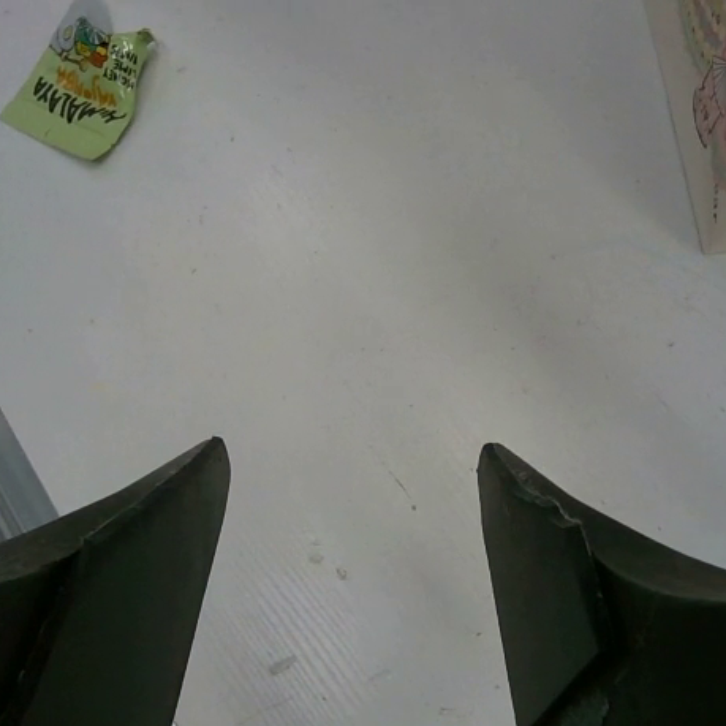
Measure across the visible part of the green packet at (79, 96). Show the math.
Physical span ≈ 8.3 cm
Edges: (48, 145), (121, 34)
Span in pixels = √((121 − 48)² + (145 − 34)²) = 133 px
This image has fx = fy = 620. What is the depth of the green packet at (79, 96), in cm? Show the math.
Depth = focal length × physical span / span in pixels = 620 × 8.3 / 133 = 38.7 cm
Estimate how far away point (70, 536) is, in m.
0.086
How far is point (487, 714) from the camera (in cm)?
28.3
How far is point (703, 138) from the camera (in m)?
0.325
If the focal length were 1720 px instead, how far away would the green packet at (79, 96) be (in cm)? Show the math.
Depth = focal length × physical span / span in pixels = 1720 × 8.3 / 133 = 107.3 cm
